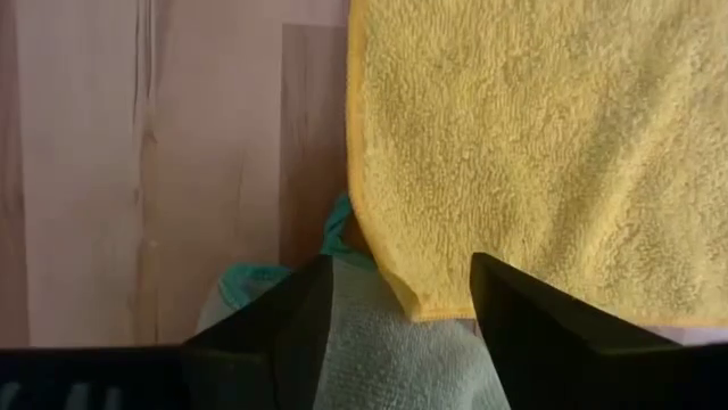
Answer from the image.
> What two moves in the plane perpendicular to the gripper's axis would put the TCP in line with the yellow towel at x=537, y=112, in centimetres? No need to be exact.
6 centimetres right, 4 centimetres up
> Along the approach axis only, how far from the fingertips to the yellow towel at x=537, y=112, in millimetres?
58 millimetres
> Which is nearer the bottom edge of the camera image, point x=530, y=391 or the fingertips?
point x=530, y=391
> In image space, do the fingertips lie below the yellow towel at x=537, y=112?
yes
